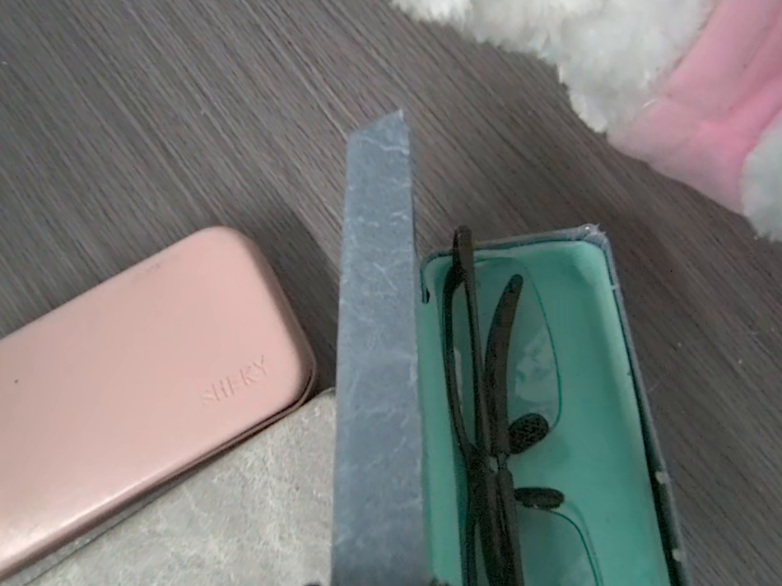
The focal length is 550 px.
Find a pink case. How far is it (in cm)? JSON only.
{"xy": [168, 360], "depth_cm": 19.0}
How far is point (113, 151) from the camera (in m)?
0.238
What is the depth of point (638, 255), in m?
0.222
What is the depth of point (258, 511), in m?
0.183
